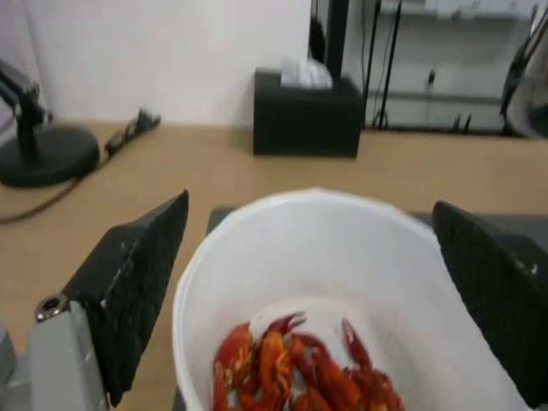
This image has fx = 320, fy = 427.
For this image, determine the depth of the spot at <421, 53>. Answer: 114.5 inches
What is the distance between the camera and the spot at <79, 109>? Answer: 27.5 inches
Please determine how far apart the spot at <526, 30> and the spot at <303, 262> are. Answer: 142.7 inches
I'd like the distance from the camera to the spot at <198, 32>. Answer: 25.7 inches
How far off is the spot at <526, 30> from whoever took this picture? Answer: 111.5 inches
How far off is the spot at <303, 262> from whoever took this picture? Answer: 12.7 inches
